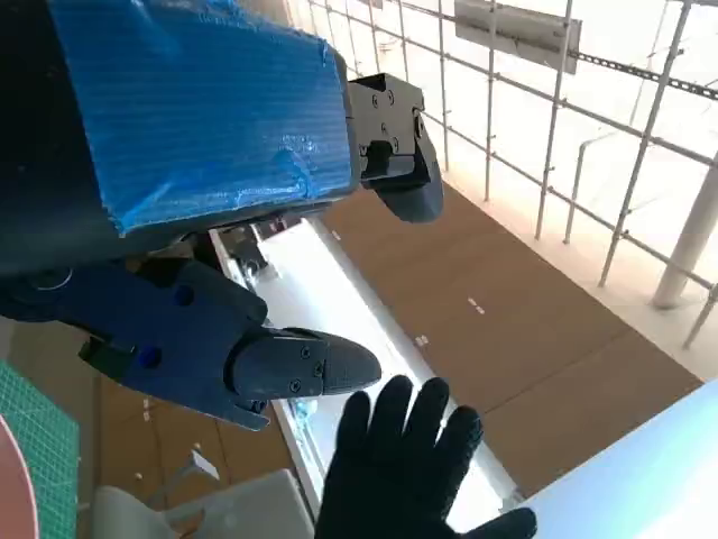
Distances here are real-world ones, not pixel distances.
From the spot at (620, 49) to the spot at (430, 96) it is 1.6 m.
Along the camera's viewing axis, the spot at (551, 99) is 2.7 m out.
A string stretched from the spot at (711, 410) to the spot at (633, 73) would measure 2.0 m.
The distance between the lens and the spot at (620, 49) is 2.3 m.
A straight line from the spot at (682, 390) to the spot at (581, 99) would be 1.7 m long.
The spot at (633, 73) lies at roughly 2.3 m from the camera.
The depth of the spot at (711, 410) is 0.9 m.
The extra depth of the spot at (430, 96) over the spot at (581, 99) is 1.1 m.
